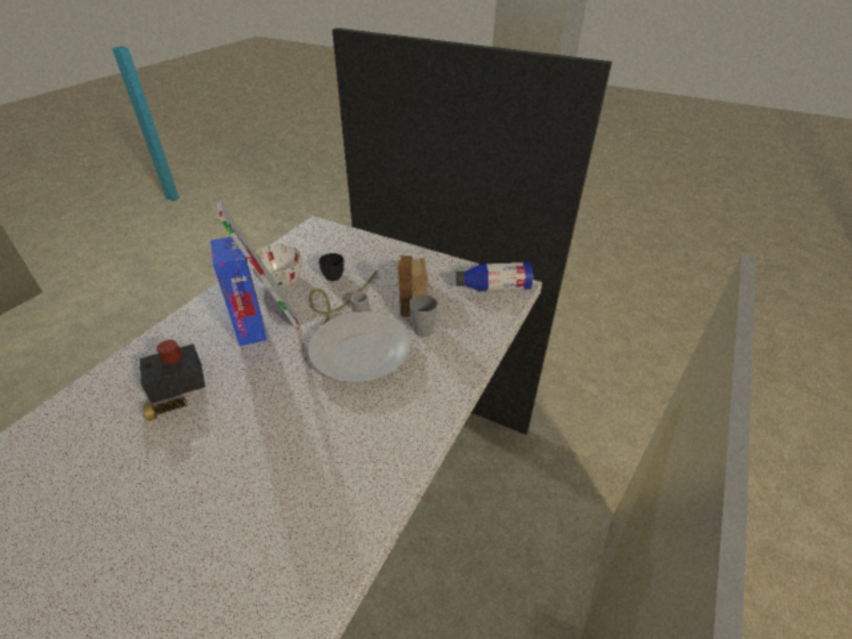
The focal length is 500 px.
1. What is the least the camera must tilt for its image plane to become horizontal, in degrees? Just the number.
50
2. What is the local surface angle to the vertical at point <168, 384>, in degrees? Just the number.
1
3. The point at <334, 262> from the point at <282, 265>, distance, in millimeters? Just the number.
107
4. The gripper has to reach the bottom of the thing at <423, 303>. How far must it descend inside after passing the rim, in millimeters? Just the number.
58
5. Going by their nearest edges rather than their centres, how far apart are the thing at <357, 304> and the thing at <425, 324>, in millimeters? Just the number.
94
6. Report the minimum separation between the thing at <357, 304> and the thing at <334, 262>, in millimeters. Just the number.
81
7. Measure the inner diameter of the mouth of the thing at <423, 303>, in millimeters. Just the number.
45
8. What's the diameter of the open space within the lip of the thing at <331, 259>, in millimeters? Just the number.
48
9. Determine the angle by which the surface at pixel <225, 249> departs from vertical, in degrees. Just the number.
90
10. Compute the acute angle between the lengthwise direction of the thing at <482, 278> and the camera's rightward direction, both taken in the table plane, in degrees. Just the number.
4
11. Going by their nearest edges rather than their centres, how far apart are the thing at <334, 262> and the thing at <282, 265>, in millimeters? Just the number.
31
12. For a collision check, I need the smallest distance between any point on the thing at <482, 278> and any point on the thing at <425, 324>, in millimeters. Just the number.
102
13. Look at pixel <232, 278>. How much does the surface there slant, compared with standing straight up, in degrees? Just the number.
0
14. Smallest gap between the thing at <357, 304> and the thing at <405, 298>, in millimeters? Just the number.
60
